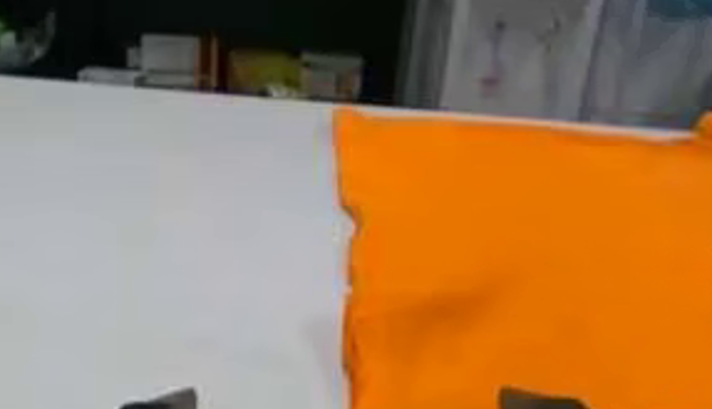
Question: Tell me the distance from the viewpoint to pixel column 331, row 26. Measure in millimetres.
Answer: 1974mm

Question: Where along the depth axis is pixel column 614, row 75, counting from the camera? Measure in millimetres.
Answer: 2069mm

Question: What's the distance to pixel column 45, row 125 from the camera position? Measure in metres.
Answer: 0.608m

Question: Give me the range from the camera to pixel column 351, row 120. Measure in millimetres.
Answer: 672mm

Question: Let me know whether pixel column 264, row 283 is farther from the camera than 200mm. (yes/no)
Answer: yes

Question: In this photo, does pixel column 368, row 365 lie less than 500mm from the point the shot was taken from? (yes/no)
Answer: yes

